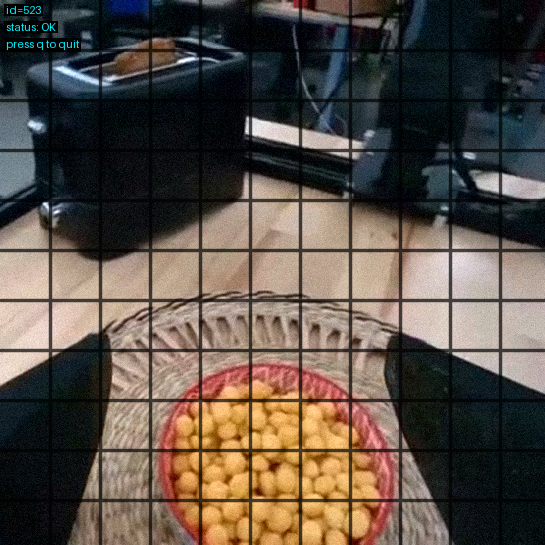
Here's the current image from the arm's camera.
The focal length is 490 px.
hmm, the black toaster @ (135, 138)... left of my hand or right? left
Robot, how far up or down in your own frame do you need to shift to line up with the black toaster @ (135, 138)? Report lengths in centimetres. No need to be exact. up by 2
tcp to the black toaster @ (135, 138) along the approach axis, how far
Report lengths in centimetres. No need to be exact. 36
